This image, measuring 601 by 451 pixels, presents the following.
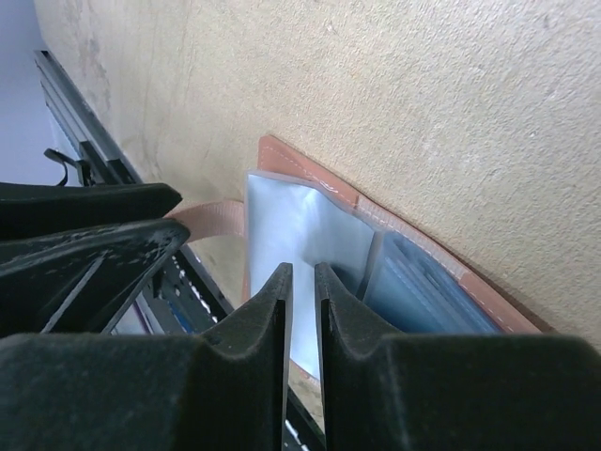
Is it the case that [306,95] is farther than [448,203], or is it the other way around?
[306,95]

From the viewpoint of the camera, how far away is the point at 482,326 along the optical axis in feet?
0.316

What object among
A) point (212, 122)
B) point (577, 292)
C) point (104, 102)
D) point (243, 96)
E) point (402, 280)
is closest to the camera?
point (577, 292)

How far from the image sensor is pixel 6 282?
5.37 inches

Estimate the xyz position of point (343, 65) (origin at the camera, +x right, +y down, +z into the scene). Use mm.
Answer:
(12, -52, 116)

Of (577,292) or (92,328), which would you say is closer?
(577,292)

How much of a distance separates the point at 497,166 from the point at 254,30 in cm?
10.7

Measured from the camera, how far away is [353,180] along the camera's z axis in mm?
128

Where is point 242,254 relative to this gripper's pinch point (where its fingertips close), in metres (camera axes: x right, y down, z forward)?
(-0.035, -0.002, 0.061)

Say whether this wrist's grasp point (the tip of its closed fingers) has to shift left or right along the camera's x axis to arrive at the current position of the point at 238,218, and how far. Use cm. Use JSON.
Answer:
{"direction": "left", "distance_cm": 3.5}

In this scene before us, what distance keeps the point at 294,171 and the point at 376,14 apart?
0.066m

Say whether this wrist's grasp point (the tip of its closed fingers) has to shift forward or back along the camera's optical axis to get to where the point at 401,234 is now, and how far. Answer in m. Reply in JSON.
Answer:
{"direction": "back", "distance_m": 0.032}

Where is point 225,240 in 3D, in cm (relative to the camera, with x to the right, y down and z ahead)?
(-4.9, 0.6, 22.3)

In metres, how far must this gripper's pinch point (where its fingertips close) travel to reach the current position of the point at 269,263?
0.033

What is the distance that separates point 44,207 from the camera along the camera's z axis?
6.37 inches

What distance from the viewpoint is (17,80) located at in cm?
50.5

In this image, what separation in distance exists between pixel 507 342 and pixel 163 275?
0.338m

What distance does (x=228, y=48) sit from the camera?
0.527 ft

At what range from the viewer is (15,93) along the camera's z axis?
51.3 centimetres

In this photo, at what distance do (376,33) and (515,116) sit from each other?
0.046m

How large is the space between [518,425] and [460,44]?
0.086m

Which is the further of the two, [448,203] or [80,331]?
[80,331]

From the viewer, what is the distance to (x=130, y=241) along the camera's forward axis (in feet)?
0.510

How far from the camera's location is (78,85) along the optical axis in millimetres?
391

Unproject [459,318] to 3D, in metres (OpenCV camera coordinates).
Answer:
(0.040, 0.023, 0.097)

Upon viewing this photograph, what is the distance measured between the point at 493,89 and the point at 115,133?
1.120ft

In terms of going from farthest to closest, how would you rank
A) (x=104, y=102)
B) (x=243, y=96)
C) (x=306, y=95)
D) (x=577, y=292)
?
(x=104, y=102), (x=243, y=96), (x=306, y=95), (x=577, y=292)
